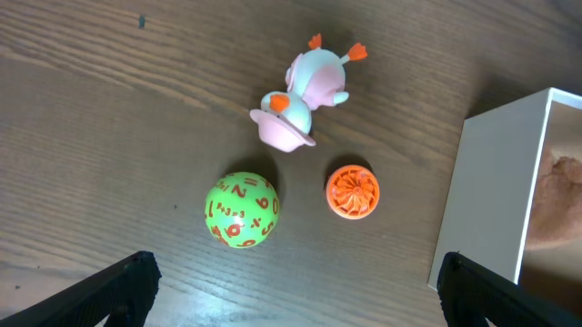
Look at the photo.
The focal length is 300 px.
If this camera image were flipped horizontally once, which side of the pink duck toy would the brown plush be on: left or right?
Left
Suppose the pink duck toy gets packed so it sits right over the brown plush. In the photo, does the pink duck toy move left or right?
Right
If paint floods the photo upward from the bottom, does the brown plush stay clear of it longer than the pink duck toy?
No
